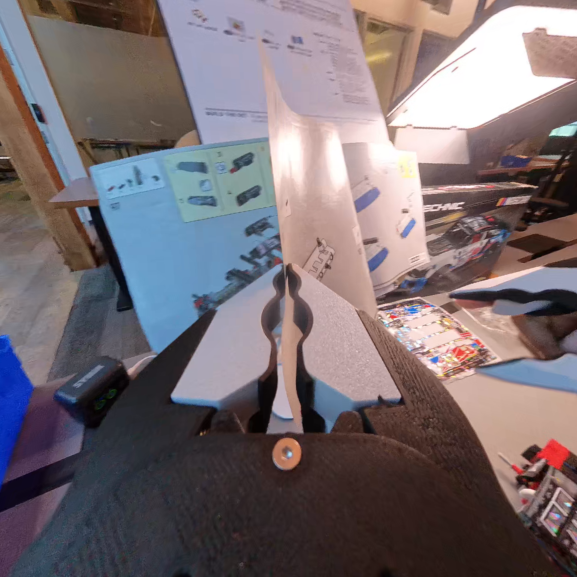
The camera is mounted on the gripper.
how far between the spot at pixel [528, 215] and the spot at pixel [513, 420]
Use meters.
3.28 m
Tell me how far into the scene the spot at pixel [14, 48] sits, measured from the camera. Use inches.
84 in
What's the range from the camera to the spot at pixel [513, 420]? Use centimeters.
36 cm
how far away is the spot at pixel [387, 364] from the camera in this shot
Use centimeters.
7 cm
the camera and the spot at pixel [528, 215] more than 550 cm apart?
no
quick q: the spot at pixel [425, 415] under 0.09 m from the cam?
yes
